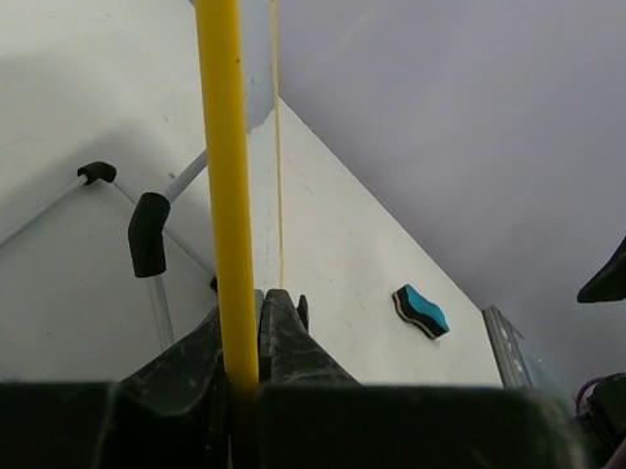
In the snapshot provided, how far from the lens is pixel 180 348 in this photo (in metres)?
0.095

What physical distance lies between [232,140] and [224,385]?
0.041 metres

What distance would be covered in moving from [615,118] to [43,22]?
730 mm

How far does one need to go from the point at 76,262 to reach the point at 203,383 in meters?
0.194

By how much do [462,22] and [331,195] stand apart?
321 millimetres

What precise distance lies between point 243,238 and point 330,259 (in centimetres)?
42.3

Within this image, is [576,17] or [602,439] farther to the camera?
[576,17]

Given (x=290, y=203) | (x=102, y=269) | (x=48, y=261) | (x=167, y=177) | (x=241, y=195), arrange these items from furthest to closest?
(x=290, y=203) > (x=167, y=177) > (x=102, y=269) > (x=48, y=261) > (x=241, y=195)

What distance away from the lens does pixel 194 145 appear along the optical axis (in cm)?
41.4

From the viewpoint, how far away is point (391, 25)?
72.1 centimetres

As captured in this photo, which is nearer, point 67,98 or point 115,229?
point 115,229

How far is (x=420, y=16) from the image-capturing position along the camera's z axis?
2.336 ft

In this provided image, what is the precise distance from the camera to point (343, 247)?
53.4 centimetres

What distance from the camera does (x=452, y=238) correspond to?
0.849 m

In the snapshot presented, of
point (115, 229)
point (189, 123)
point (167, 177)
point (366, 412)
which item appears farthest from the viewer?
point (189, 123)

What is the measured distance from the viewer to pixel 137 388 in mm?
73

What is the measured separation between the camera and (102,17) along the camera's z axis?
1.386ft

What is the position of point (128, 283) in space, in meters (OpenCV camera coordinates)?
(-0.098, 0.026, 0.264)

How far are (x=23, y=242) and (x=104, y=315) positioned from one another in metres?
0.050

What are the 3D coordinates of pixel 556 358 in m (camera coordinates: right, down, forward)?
(0.432, 0.221, 0.927)

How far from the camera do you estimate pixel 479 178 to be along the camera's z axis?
31.56 inches

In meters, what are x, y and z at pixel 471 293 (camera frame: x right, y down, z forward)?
(0.270, 0.102, 0.890)

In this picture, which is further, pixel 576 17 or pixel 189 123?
pixel 576 17
